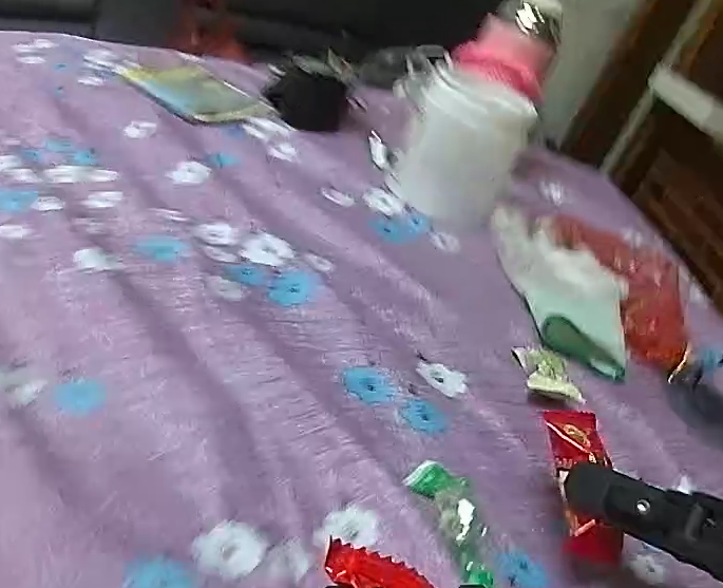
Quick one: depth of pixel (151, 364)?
0.276 m

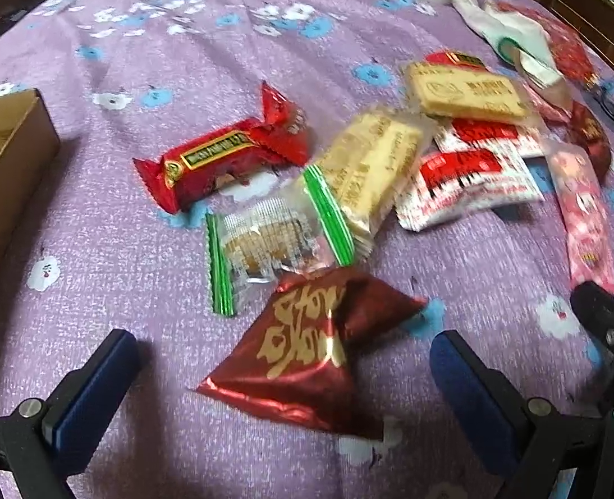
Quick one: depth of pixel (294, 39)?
0.215 m

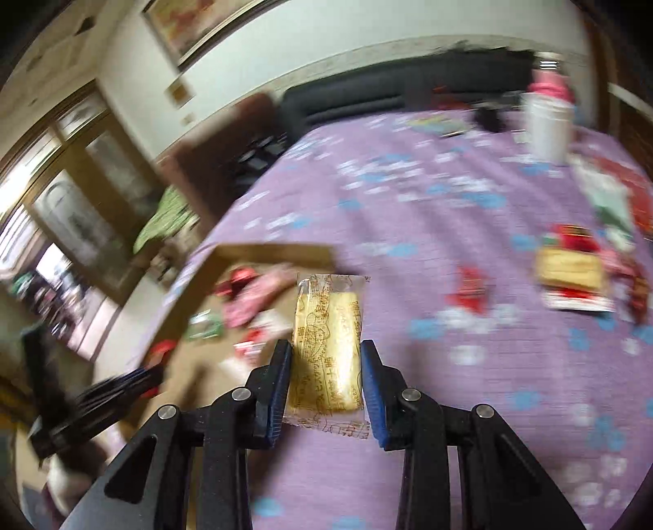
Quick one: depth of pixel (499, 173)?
0.261 m

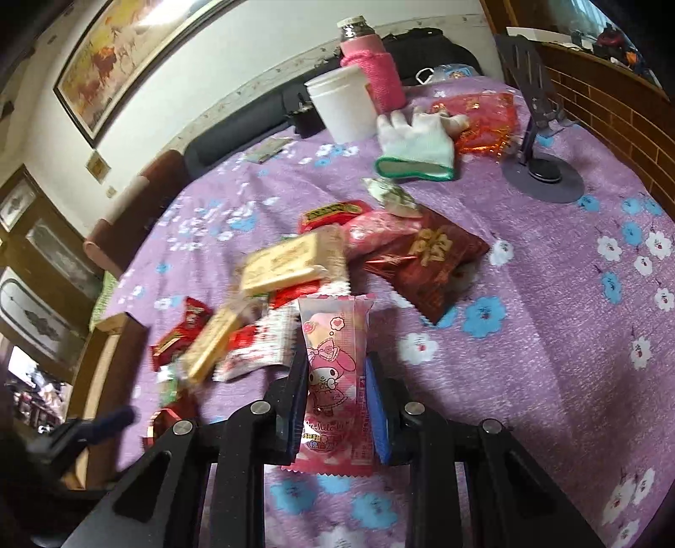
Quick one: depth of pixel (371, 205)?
0.215 m

